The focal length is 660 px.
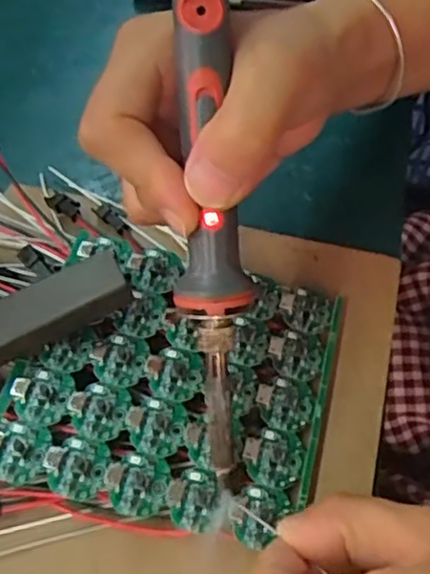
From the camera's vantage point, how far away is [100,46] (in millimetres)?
406

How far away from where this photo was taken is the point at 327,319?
283 millimetres

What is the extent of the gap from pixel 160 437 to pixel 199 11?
151 millimetres

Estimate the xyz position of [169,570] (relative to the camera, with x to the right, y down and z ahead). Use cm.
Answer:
(-1.5, 9.7, 23.7)

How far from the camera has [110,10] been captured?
0.418m

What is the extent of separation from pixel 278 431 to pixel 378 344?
6.1 cm

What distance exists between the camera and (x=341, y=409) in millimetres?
269

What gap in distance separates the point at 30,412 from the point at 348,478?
0.121 metres

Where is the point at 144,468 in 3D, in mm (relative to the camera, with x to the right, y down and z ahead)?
(-25, 65, 246)

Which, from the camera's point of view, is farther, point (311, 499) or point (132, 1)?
point (132, 1)

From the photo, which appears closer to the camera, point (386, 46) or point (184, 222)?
point (184, 222)

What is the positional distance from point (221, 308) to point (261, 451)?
0.217 feet

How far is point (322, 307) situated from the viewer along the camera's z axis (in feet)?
0.935

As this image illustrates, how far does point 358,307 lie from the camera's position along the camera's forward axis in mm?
291

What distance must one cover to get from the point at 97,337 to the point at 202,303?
75 mm

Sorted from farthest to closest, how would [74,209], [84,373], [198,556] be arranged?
[74,209] > [84,373] > [198,556]

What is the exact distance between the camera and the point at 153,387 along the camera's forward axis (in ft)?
0.863

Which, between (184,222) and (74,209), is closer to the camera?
(184,222)

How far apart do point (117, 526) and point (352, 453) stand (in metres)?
0.091

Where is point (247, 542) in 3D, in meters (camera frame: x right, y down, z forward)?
(0.012, 0.088, 0.235)

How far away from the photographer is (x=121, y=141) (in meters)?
0.208

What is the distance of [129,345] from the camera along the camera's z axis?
272 millimetres

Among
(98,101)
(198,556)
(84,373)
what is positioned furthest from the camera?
(84,373)
